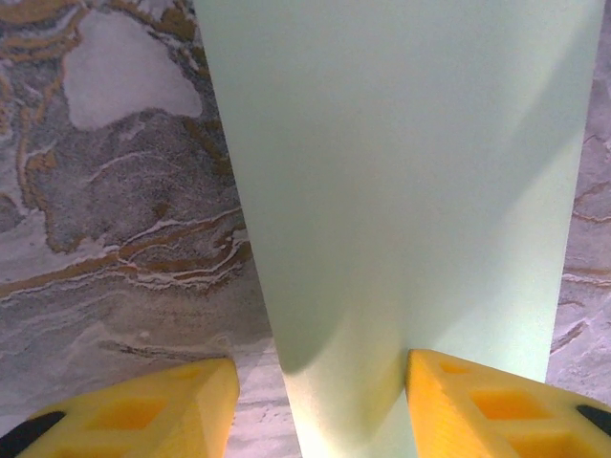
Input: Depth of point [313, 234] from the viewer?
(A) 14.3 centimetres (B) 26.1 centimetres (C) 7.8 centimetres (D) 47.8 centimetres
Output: C
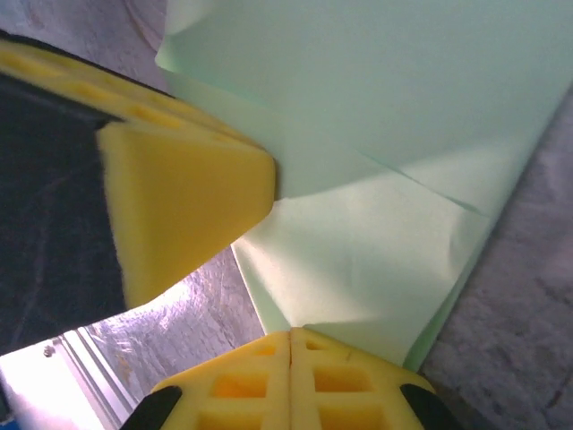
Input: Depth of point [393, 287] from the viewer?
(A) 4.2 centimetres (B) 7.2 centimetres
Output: B
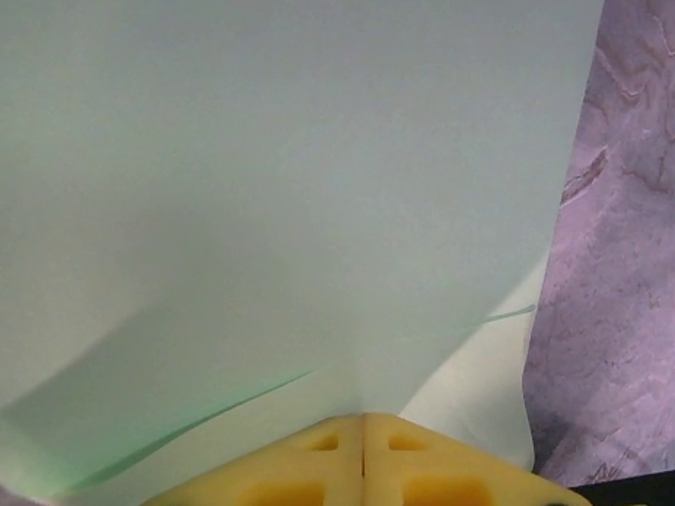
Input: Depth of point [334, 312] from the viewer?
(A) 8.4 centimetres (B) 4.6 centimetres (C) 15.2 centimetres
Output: A
